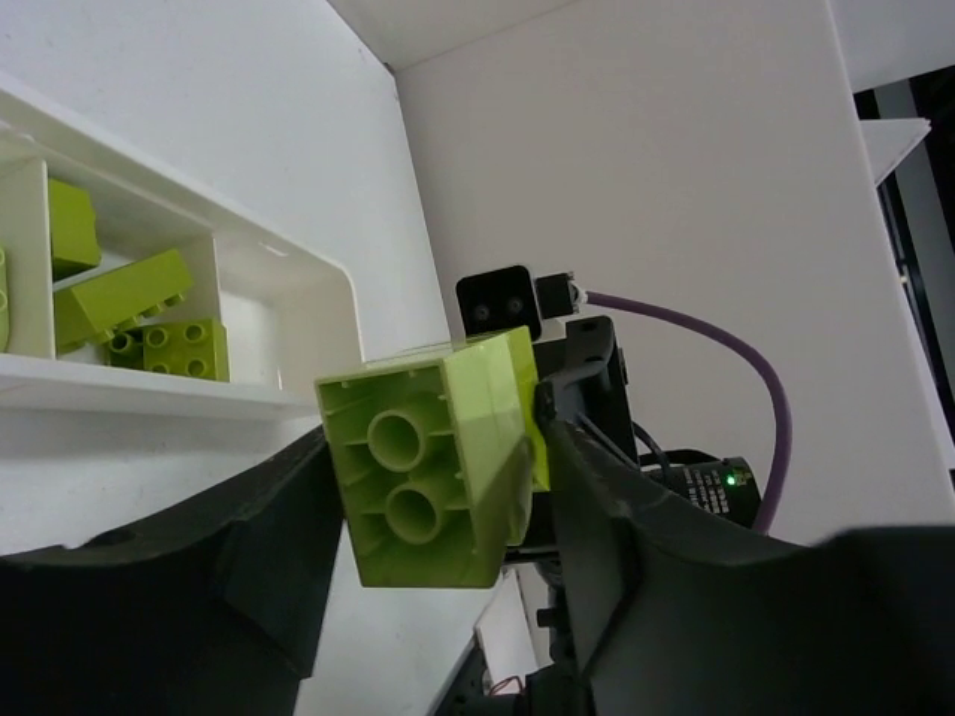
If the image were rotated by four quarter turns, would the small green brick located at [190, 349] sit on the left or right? left
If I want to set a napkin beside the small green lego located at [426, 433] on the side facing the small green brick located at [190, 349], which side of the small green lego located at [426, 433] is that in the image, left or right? left
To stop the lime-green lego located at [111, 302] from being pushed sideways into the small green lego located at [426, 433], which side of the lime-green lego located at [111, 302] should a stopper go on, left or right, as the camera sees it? right
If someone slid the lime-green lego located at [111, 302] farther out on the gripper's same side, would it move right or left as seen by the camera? left
